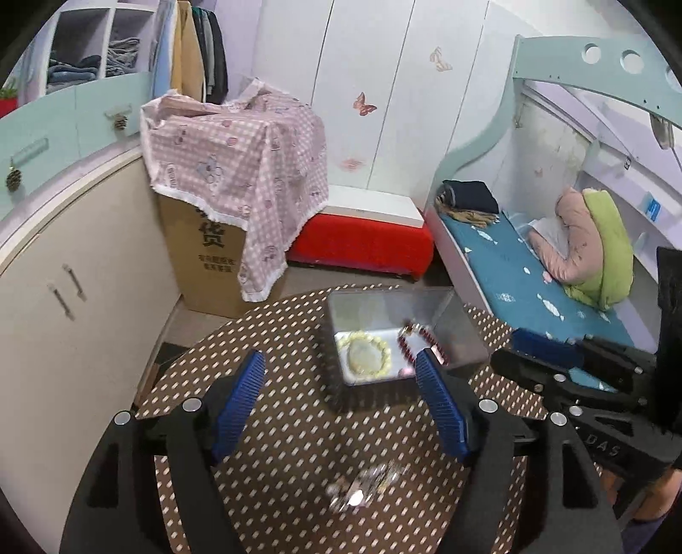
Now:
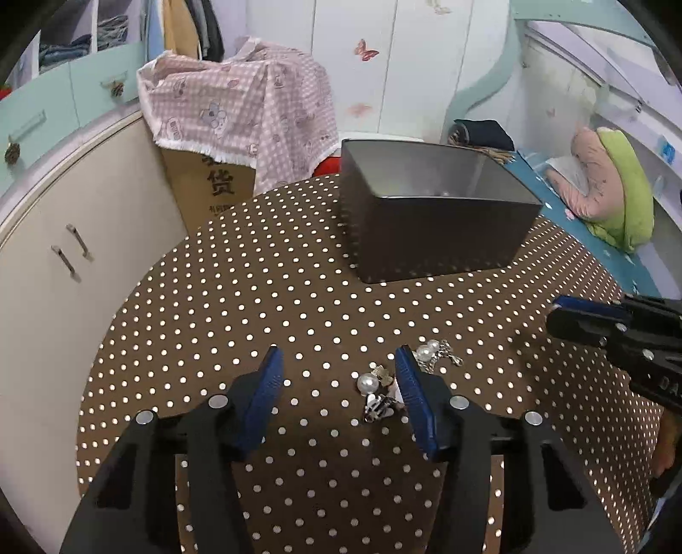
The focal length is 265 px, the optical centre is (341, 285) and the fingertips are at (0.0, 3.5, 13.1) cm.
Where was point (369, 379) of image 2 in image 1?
[333, 487]
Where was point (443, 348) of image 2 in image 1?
[388, 469]
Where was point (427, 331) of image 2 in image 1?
[378, 452]
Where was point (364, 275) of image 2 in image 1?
[335, 409]
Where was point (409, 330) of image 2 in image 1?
[365, 451]
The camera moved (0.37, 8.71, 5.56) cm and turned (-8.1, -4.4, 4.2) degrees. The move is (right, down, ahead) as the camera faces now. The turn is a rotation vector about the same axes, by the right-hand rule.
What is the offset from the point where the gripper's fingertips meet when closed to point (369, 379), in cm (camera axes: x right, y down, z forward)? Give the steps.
Same point in image 1: (333, 487)
Lens distortion: too large to triangulate
Depth by eye ≈ 12.9 cm
Right of the camera ≈ 1.4 cm
Down from the camera ≈ 4.8 cm
From the fingertips = (right, down, depth) - fingertips = (1.4, 4.8, 12.9) - (0.0, 3.5, 13.1) = (1.4, 1.3, -0.2) cm
Is that point where the fingertips would close? maybe
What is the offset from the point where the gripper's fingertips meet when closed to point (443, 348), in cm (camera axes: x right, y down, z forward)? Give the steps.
Same point in image 1: (388, 469)
Lens distortion: too large to triangulate
Depth by eye ≈ 15.0 cm
Right of the camera ≈ 6.2 cm
Down from the camera ≈ 3.9 cm
From the fingertips = (right, down, depth) - fingertips = (6.2, 3.9, 15.0) - (0.0, 3.5, 13.1) = (6.2, 0.4, 1.9) cm
Is that point where the fingertips would close? no
